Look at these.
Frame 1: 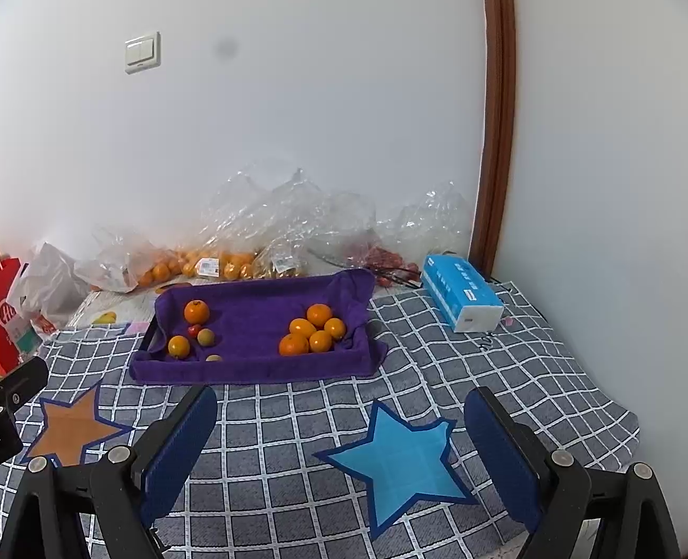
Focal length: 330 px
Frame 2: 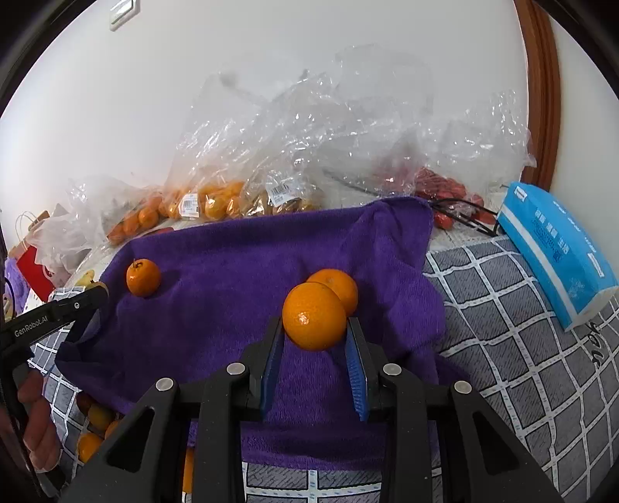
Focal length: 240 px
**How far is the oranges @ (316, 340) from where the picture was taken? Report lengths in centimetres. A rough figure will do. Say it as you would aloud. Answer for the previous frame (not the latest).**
Forty-four centimetres.

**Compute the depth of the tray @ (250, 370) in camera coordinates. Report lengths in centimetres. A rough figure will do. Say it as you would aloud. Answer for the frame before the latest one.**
Thirty-nine centimetres.

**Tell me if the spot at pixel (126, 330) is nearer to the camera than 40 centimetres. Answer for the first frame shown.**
No.

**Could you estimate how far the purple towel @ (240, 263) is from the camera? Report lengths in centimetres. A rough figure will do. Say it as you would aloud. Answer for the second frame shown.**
Twenty-four centimetres.

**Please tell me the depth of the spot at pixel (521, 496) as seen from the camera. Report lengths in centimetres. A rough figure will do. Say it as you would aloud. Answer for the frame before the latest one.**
Six centimetres.

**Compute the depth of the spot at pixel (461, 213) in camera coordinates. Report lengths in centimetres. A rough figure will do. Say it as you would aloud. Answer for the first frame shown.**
Seventy-seven centimetres.

